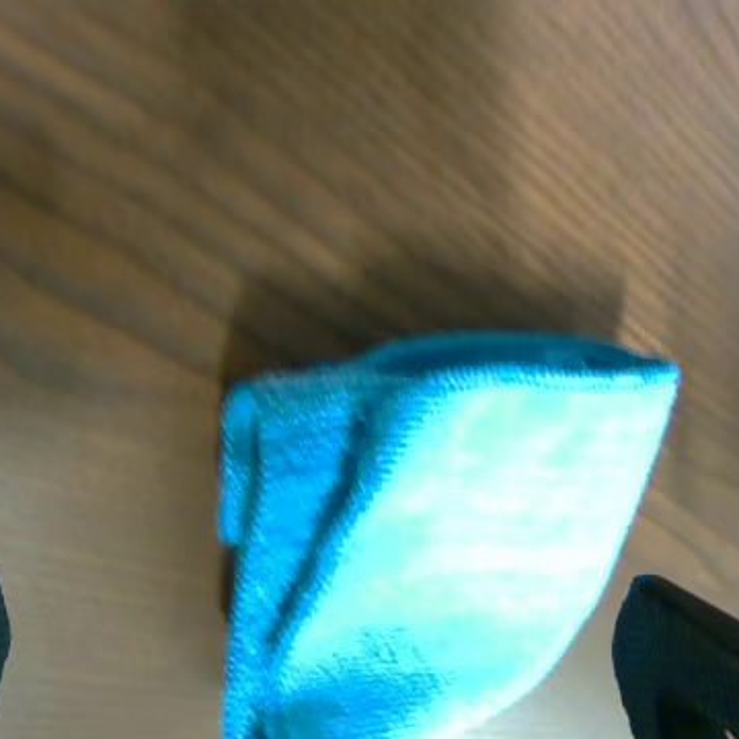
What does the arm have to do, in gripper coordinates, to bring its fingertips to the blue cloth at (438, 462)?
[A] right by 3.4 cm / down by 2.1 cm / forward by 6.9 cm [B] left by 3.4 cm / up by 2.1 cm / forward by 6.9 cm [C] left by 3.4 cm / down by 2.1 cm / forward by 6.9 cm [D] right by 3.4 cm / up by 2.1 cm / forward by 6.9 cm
[A] right by 3.4 cm / down by 2.1 cm / forward by 6.9 cm
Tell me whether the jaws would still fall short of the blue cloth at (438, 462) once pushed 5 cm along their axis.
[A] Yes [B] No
[A] Yes
